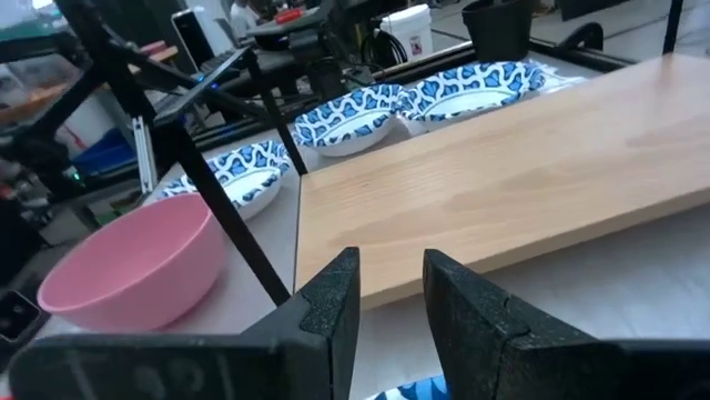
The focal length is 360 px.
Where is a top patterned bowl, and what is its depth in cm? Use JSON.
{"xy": [474, 88], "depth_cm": 46.8}
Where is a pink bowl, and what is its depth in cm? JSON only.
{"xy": [92, 287], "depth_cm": 32.2}
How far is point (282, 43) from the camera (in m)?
0.750
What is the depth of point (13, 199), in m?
1.421
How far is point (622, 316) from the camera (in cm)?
19.0
